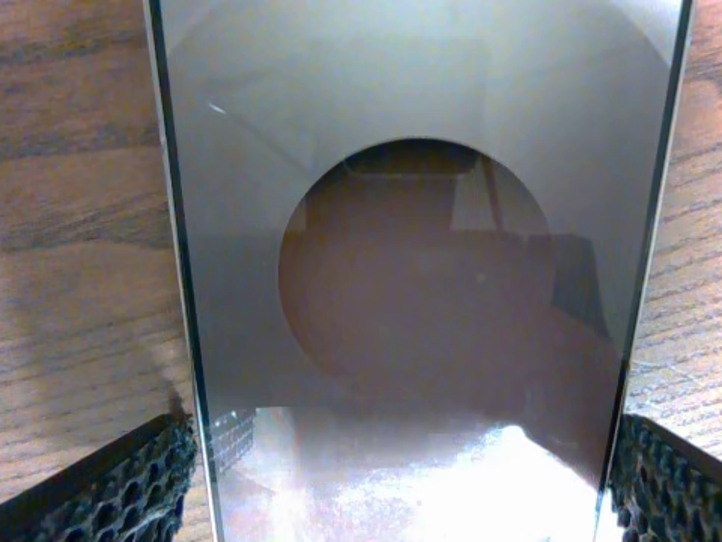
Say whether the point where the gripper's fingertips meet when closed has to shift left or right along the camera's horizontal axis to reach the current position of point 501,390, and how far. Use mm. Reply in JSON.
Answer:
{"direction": "right", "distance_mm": 20}

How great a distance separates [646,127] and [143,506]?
0.11 m

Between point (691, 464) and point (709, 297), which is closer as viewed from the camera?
point (691, 464)

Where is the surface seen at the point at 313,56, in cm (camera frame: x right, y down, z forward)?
(-0.7, -3.3, 7.6)

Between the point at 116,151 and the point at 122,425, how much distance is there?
53 mm

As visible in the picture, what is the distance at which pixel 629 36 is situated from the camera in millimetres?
74

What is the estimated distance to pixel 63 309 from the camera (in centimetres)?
9.2

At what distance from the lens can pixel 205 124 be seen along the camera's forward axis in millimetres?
80

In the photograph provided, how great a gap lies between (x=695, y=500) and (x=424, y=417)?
47 millimetres

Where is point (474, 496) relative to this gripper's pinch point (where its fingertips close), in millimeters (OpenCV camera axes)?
(17, 14, 7)

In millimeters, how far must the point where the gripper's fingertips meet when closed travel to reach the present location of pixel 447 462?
12

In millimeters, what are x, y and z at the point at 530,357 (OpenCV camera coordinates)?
(33, 17, 92)

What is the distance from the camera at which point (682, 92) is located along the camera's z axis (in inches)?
3.11

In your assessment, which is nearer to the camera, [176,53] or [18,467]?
[176,53]

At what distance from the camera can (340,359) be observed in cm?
9.2

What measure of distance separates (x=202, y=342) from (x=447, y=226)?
49mm

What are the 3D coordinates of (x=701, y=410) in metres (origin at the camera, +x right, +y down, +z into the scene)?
(0.073, 0.030, 0.098)

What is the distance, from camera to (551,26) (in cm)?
7.4

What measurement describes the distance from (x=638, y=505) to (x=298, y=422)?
0.07 m

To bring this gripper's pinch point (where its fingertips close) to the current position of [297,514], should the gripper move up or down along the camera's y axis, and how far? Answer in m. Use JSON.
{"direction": "down", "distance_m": 0.017}

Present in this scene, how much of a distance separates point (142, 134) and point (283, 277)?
0.107 ft

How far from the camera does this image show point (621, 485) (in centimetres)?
9.0

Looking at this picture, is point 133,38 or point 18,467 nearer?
point 133,38

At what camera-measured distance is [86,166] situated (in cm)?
8.4

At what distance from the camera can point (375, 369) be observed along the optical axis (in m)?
0.09
